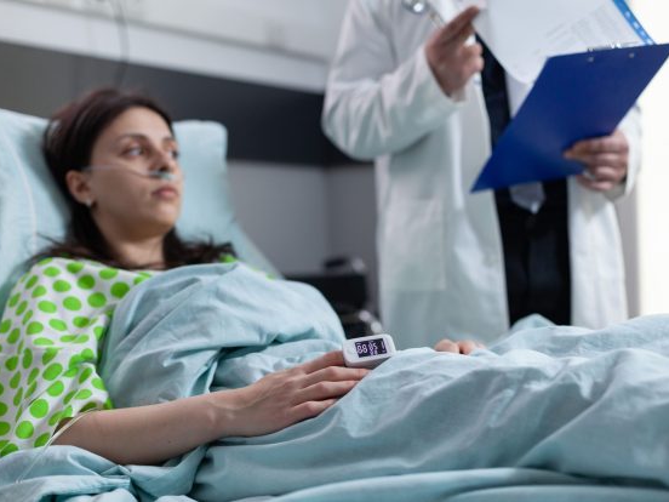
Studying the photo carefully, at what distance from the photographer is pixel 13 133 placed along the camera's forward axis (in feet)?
5.50

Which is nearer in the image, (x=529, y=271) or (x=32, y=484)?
(x=32, y=484)

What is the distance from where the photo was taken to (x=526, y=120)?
153 centimetres

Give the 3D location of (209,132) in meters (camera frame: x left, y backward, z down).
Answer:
(0.34, -2.06, -0.32)

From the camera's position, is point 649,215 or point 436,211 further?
point 649,215

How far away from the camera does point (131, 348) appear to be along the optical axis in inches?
50.8

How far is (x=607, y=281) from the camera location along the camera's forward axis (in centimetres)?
184

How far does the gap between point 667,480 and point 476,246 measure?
1.08 metres

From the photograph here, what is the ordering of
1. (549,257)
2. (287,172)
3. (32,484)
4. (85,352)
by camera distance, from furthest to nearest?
(287,172) → (549,257) → (85,352) → (32,484)

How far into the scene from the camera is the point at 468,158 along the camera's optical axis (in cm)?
188

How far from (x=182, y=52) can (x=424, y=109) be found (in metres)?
1.02

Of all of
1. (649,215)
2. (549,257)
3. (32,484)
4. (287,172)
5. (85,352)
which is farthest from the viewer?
(287,172)

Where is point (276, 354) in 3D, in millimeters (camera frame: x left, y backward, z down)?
(99, -1311, 178)

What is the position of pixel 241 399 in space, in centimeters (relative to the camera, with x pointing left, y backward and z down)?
(13, -111, 21)

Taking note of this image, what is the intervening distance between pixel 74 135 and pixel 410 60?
78cm

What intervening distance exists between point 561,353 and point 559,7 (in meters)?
0.68

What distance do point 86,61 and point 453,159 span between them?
104cm

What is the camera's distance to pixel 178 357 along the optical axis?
4.03ft

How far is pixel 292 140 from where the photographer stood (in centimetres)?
283

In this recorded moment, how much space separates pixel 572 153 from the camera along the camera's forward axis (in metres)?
1.69

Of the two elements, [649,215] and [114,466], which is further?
[649,215]

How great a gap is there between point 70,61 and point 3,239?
718 millimetres

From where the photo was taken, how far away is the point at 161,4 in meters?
2.32
